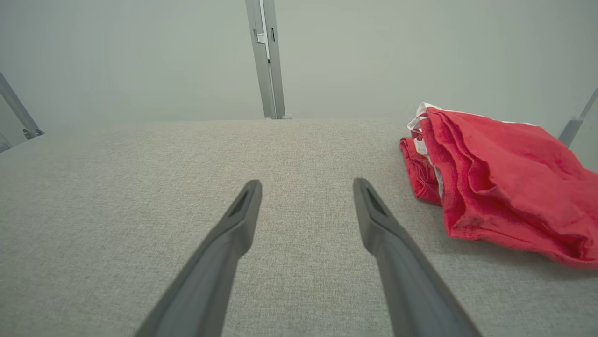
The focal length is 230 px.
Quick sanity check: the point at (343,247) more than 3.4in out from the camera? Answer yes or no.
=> Yes.
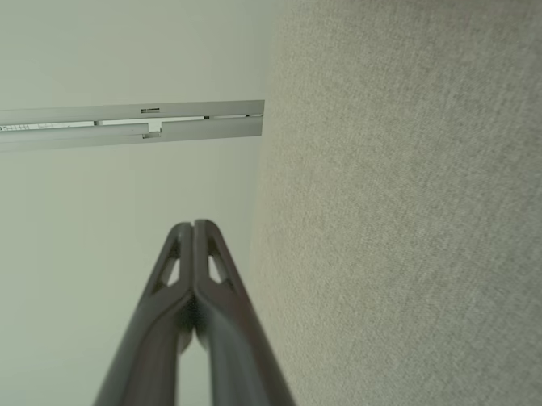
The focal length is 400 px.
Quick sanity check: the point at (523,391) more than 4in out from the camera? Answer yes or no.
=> Yes.
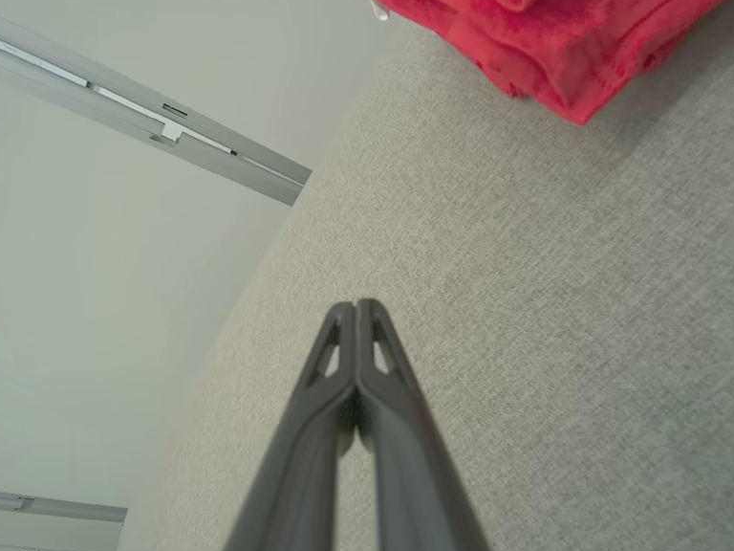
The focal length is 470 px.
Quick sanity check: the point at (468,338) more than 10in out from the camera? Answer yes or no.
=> No.
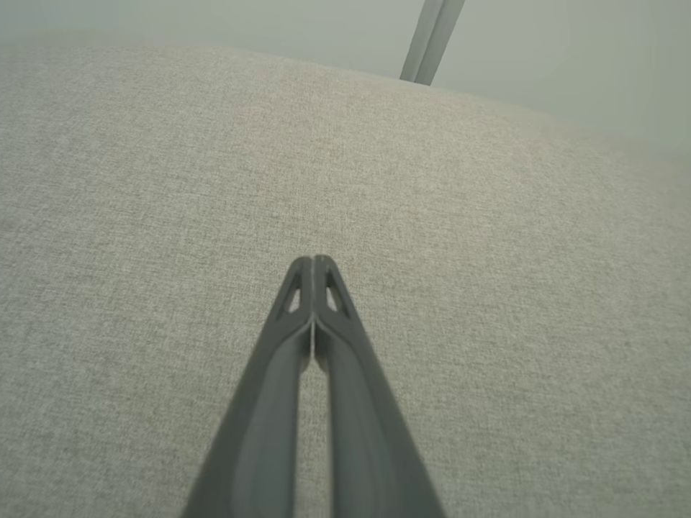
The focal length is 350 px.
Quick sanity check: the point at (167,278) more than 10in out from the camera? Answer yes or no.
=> No.
